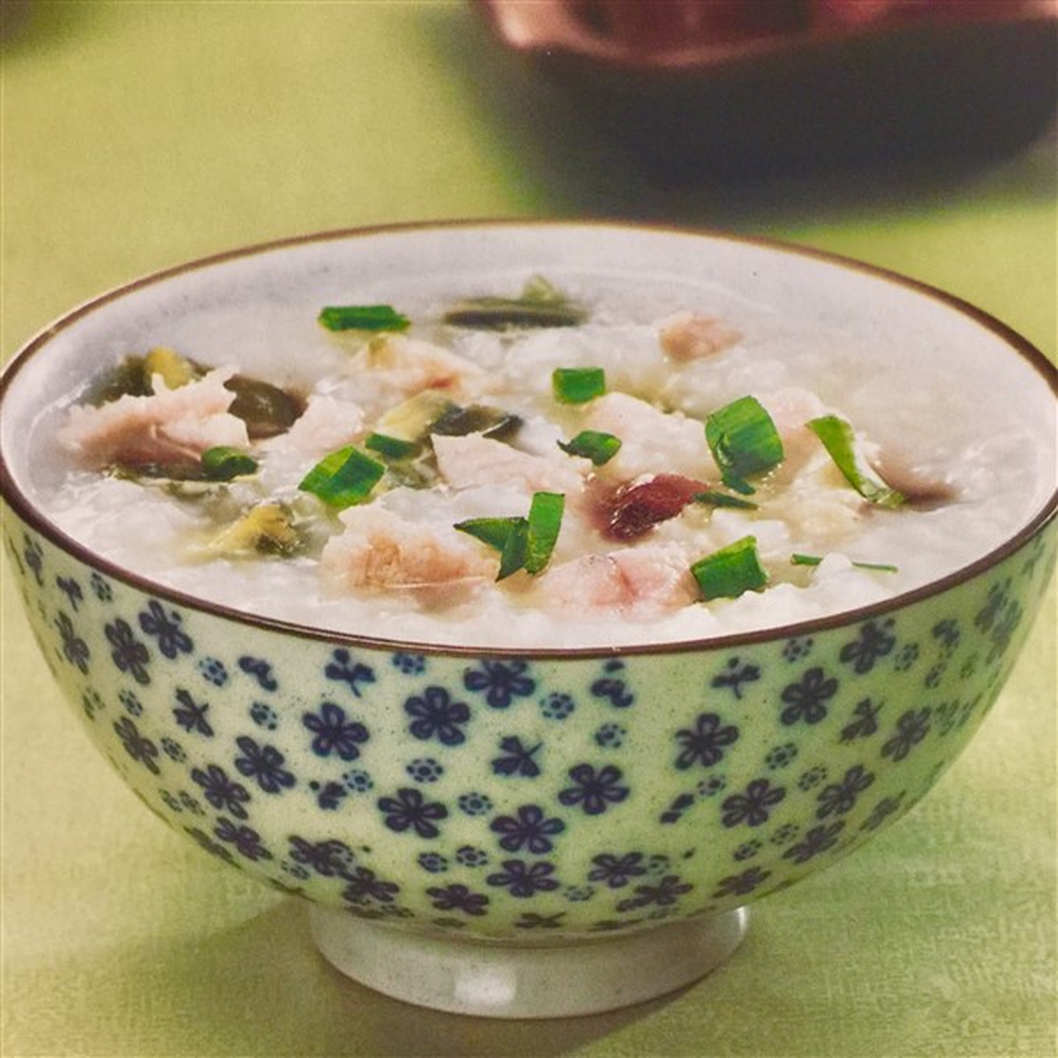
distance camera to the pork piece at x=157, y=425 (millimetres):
366
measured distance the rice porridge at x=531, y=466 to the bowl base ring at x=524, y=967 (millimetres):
58
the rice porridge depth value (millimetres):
355
